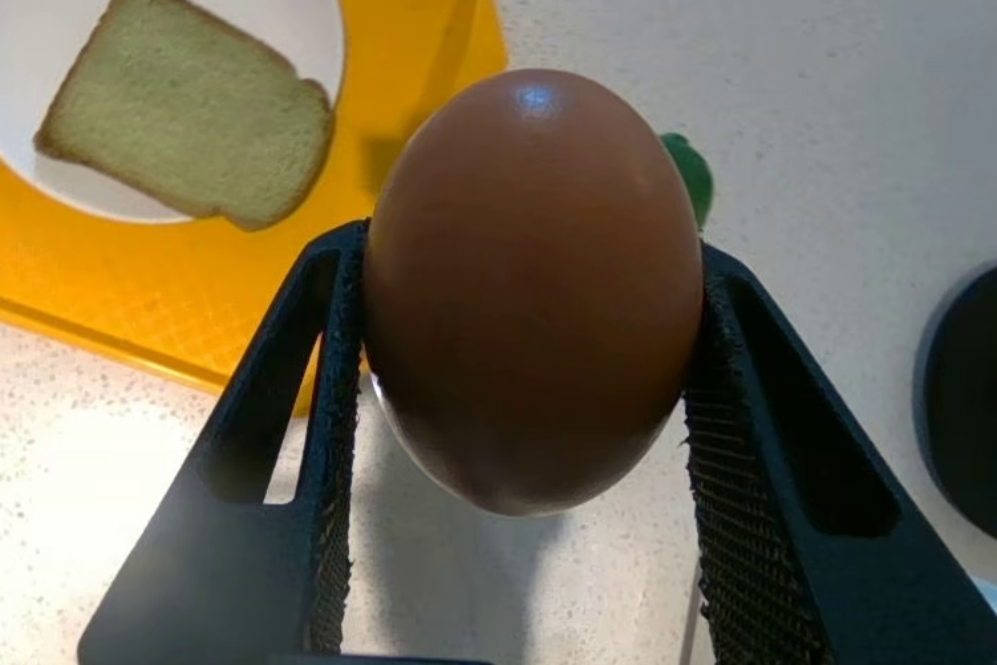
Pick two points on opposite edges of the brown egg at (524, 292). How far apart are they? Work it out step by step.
True size ≈ 4.3 cm
Endpoints: (365, 292), (701, 292)
Size in pixels = 701 - 365 = 336 px
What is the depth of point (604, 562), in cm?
52.0
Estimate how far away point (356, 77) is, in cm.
49.5
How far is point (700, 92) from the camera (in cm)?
54.6
